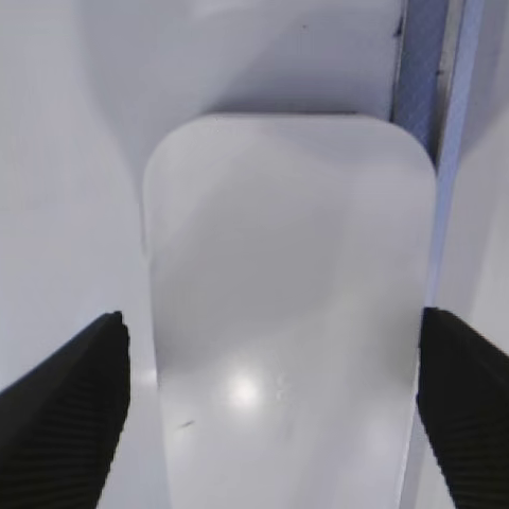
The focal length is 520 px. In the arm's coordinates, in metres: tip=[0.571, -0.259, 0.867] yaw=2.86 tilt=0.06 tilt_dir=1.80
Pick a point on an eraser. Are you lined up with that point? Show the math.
Eraser: pixel (285, 234)
Spot straight below the gripper: (271, 329)
Offset right in the picture ≈ 0.003 m
Offset up in the picture ≈ 0.025 m
Picture right, in the arm's axes = (cos(yaw), sin(yaw)) = (cos(2.86), sin(2.86)) = (-0.961, 0.278)
Picture up, in the arm's axes = (-sin(yaw), cos(yaw)) = (-0.278, -0.961)
Move = offset right × picture right + offset up × picture up = 0.003 × (-0.961, 0.278) + 0.025 × (-0.278, -0.961) = (-0.010, -0.023) m
New position = tip + move = (0.571, -0.259) + (-0.010, -0.023) = (0.561, -0.282) m
Distance to move = √((-0.010)² + (-0.023)²) = 0.025 m
Lined up (within 0.02 m)? 0.025 ≥ 0.02, so no
